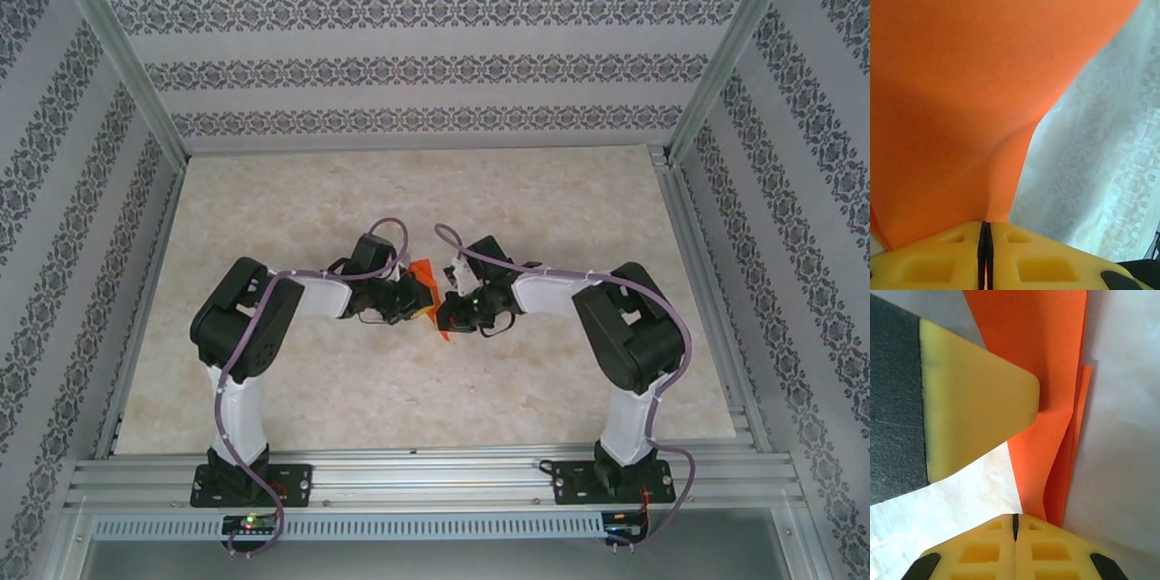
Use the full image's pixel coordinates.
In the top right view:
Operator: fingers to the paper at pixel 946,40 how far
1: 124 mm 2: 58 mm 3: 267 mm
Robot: 2
